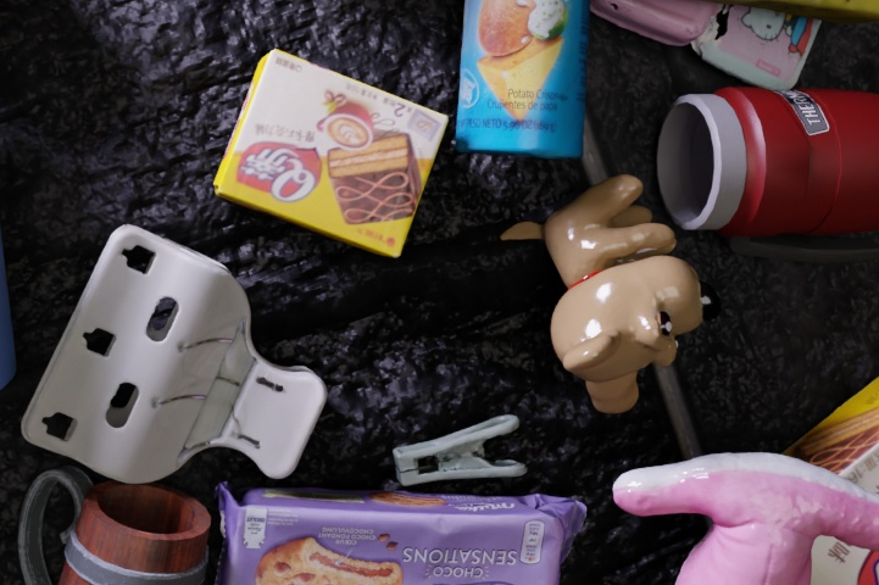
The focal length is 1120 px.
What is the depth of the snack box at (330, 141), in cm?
61.5
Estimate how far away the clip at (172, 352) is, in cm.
61.3
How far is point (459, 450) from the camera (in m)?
0.63
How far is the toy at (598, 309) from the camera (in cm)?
62.2
